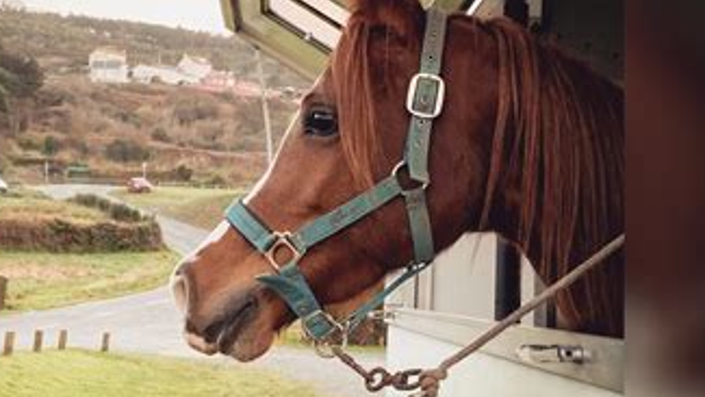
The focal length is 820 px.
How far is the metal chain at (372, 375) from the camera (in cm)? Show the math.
Edge pixels: (330, 348), (422, 374)
True span: about 10.1 cm
Apparent span = sqrt((422 - 330)^2 + (374 - 348)^2) = 96 px
Depth = focal length * true span / apparent span = 820 * 10.1 / 96 = 86.3 cm
